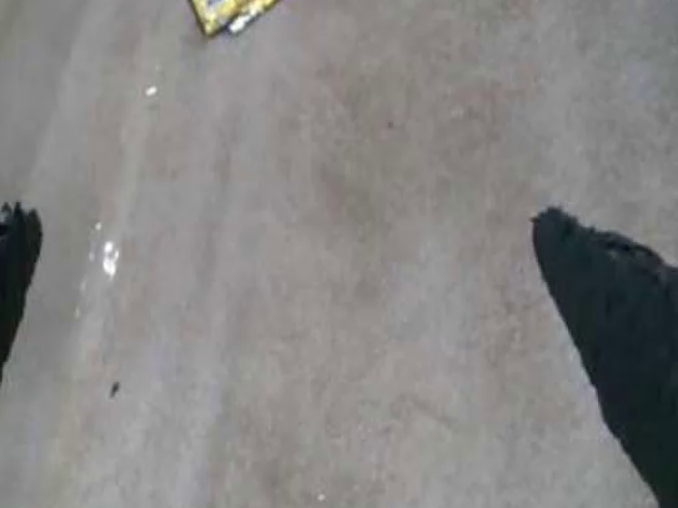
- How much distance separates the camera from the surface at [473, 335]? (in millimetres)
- 485 mm
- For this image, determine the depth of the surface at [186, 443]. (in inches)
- 20.1 in
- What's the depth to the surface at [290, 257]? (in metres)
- 0.564 m
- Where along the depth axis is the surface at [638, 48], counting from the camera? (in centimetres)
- 55.3 cm
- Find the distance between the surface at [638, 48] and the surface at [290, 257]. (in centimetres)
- 32.4 cm
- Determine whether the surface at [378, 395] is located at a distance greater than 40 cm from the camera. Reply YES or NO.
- YES
